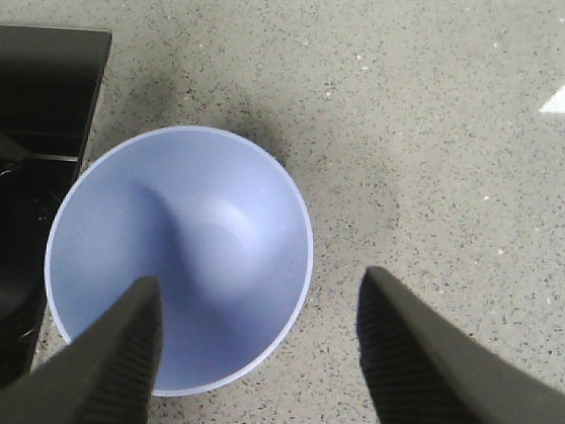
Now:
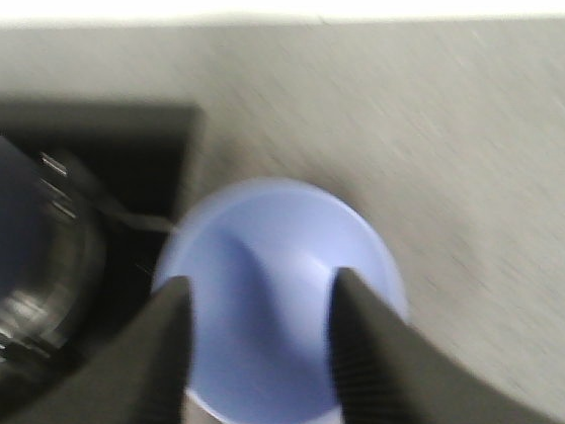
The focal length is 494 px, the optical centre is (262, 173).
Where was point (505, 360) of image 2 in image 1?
hidden
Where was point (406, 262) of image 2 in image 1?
[327, 207]
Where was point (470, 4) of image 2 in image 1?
out of view
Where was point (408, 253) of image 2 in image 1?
[329, 197]
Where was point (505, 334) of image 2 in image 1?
[420, 278]
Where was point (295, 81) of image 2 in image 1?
[217, 6]
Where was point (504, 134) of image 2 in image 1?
[434, 71]
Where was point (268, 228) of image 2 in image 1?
[180, 173]
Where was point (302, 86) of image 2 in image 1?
[224, 12]
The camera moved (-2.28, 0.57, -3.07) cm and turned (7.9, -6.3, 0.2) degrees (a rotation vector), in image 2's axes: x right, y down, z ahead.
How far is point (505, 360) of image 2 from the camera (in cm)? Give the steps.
Match in image 1: hidden, so can't triangulate
Depth by eye: about 32.8 cm
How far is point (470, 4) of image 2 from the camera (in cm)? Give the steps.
Match in image 1: out of view, so can't triangulate
Depth by eye: about 47.2 cm
